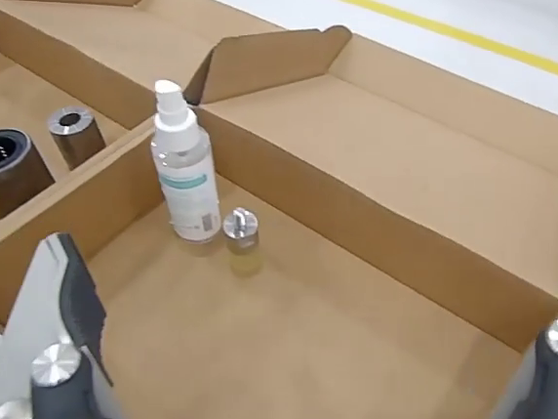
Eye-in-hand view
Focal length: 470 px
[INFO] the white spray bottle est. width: 4cm
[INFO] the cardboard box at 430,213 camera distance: 33cm
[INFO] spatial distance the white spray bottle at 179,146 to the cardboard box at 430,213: 18cm
